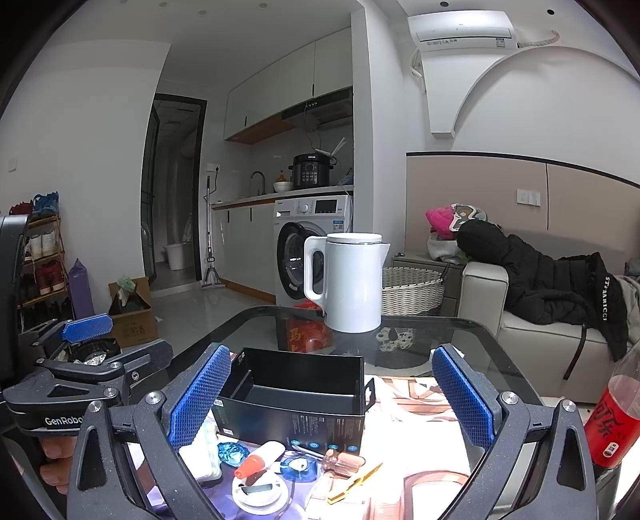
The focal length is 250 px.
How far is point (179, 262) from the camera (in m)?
3.144
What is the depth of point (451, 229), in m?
1.215
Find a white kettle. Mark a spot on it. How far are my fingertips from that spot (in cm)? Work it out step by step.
Where the fingertips would meet: pixel (333, 344), depth ≈ 12.9 cm
White kettle: pixel (350, 300), depth ≈ 55.9 cm
Ahead = object depth - fingertip depth = 55.9 - 12.9 = 43.0 cm
Right of the fingertips ≈ 4.3 cm
Down from the fingertips ≈ 1.7 cm
Total distance = √(ahead² + right² + down²) = √(43.0² + 4.3² + 1.7²) = 43.2 cm
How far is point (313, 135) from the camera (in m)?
2.052
